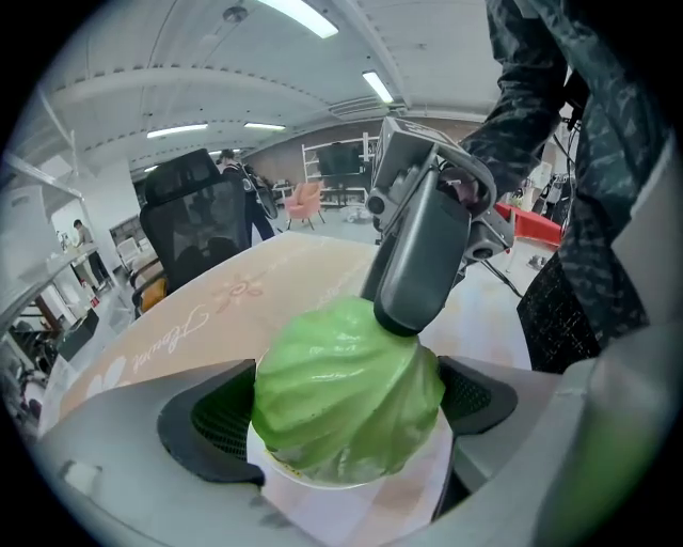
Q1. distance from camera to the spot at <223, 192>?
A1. Roughly 22.4 inches from the viewpoint.

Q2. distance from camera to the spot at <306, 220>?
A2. Roughly 134.7 inches from the viewpoint.

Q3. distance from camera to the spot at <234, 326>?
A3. Roughly 7.5 inches from the viewpoint.

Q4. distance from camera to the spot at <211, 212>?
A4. Roughly 22.3 inches from the viewpoint.

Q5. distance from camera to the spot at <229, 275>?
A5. Roughly 11.8 inches from the viewpoint.

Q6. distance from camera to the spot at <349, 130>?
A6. Roughly 130.9 inches from the viewpoint.

